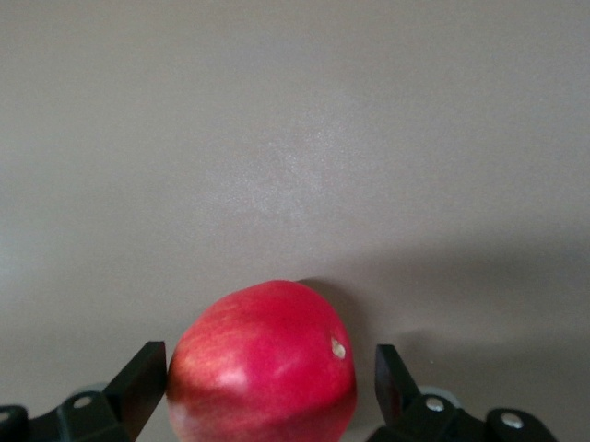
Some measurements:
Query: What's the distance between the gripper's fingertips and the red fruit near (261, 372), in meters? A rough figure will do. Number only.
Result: 0.05
